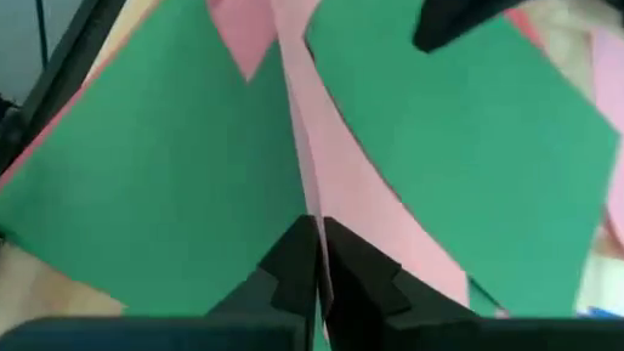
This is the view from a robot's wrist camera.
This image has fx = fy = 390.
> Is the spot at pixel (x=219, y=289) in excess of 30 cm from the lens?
no
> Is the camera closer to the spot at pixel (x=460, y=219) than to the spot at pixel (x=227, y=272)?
no
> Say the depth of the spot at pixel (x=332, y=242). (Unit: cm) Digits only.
8.7
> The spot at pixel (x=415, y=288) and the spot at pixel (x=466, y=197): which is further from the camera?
spot at pixel (x=466, y=197)
